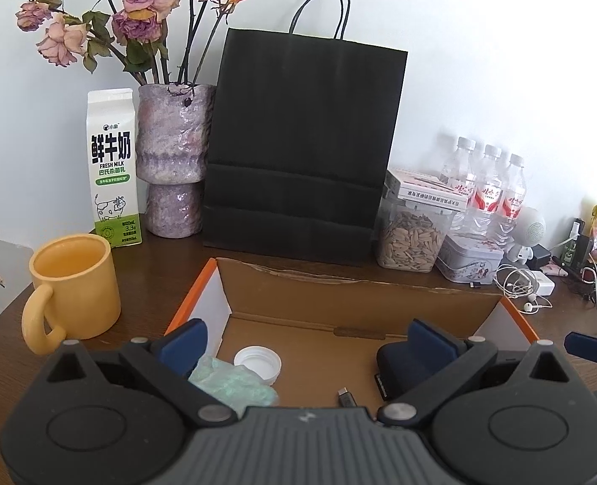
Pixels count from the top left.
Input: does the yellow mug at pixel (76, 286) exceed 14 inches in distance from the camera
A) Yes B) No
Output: B) No
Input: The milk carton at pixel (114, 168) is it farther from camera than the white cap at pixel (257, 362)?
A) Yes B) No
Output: A) Yes
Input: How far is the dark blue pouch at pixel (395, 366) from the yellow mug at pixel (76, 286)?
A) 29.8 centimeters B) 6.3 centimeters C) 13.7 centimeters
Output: A) 29.8 centimeters
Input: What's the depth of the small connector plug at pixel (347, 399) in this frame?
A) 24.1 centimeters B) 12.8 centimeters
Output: A) 24.1 centimeters
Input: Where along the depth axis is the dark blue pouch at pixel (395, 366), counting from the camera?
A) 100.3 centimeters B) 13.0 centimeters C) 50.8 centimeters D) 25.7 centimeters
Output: D) 25.7 centimeters
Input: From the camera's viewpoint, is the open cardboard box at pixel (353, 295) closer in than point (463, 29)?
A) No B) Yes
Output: B) Yes
